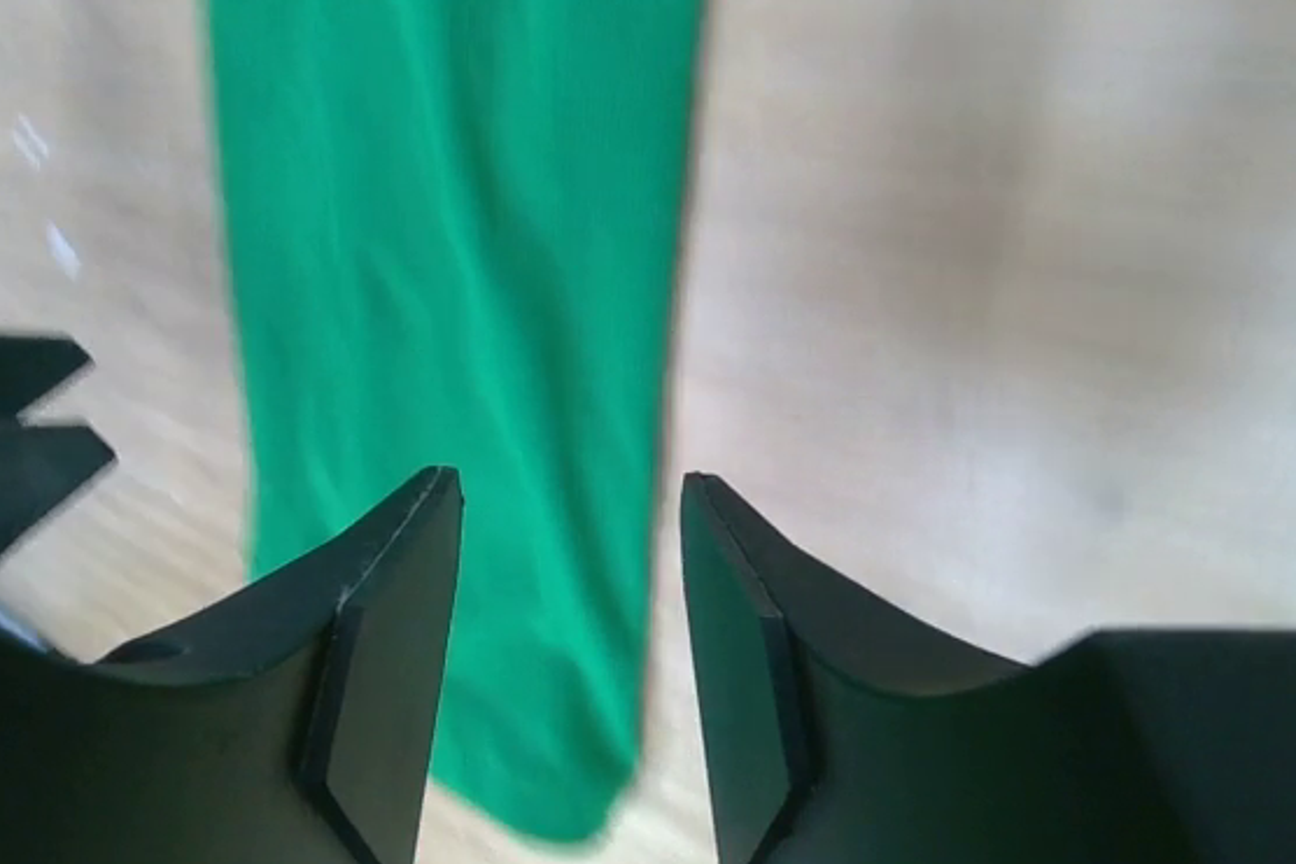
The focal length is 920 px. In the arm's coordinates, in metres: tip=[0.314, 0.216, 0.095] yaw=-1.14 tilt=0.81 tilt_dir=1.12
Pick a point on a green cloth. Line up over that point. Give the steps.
Green cloth: at (455, 3)
Where the gripper would land: (759, 378)
Offset right in the image ≈ -0.080 m
Offset up in the image ≈ 0.085 m
Image right, in the arm's axes = (cos(yaw), sin(yaw)) = (cos(-1.14), sin(-1.14)) = (0.418, -0.909)
Image up, in the arm's axes = (-sin(yaw), cos(yaw)) = (0.909, 0.418)
Move = offset right × image right + offset up × image up = -0.080 × (0.418, -0.909) + 0.085 × (0.909, 0.418) = (0.044, 0.108) m
New position = tip + move = (0.314, 0.216) + (0.044, 0.108) = (0.358, 0.324) m
Length of the move = √(0.044² + 0.108²) = 0.117 m
Lined up already (within 0.02 m)? 0.117 ≥ 0.02, so no
